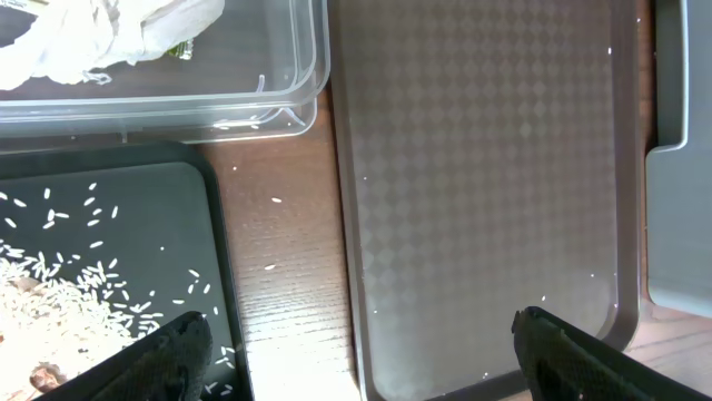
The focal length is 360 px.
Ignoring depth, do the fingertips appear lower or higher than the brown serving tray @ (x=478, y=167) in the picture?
lower
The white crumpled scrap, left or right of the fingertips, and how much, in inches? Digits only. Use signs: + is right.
-5.2
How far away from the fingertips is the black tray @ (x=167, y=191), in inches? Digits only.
7.2
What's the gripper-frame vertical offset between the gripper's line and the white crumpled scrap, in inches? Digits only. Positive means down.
-2.7
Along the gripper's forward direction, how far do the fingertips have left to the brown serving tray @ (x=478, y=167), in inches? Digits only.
8.5
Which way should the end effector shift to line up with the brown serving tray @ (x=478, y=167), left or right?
right
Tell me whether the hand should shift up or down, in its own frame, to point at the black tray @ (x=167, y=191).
down
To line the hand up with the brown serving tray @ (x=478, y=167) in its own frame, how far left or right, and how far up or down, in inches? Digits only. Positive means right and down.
4.0, 1.4
